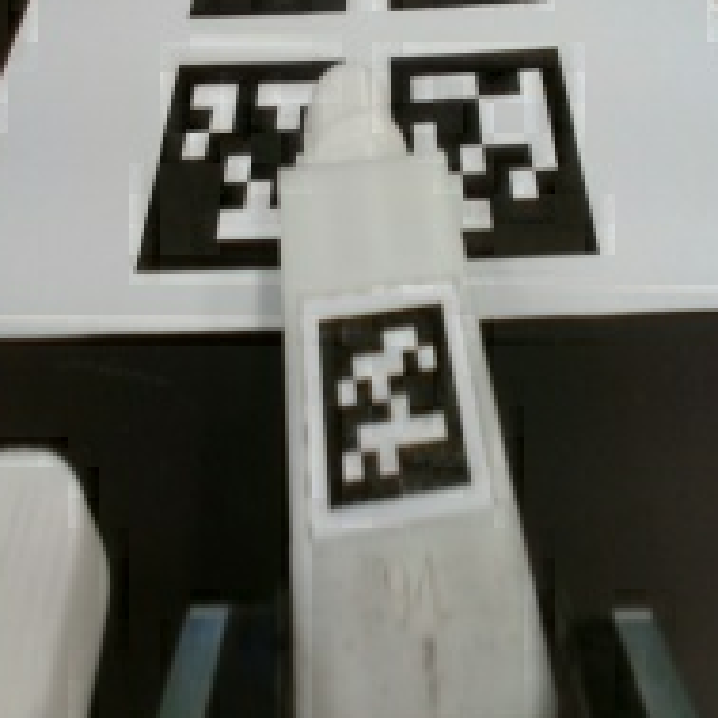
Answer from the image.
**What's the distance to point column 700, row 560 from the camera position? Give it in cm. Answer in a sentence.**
The depth is 10.7 centimetres.

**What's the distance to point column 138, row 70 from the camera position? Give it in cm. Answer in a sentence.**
The depth is 17.3 centimetres.

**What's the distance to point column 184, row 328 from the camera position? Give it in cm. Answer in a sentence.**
The depth is 13.4 centimetres.

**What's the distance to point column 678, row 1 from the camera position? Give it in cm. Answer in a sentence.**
The depth is 17.4 centimetres.

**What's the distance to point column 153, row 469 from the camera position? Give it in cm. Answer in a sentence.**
The depth is 12.1 centimetres.

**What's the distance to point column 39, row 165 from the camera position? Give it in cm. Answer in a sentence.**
The depth is 15.9 centimetres.

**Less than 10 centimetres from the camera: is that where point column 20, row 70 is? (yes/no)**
no

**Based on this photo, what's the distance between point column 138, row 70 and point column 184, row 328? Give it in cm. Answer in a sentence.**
It's about 6.3 centimetres.

